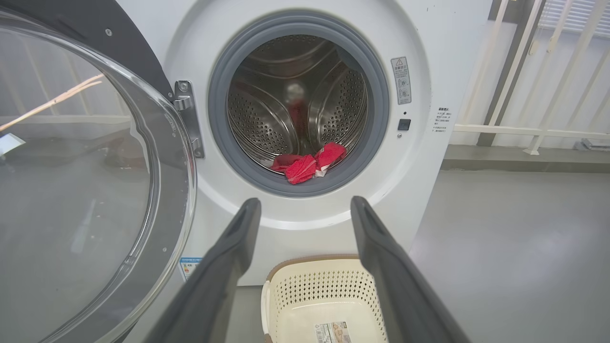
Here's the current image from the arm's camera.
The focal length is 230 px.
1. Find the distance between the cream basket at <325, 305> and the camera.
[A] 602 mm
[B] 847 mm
[A]
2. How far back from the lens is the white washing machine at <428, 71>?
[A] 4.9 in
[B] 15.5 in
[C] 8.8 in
[B]
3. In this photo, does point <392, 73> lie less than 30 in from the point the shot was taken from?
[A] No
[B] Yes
[B]
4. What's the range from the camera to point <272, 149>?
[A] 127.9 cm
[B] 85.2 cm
[B]
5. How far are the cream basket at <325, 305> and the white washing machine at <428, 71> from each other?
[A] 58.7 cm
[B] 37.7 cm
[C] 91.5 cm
[A]
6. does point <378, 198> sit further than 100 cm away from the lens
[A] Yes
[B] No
[B]
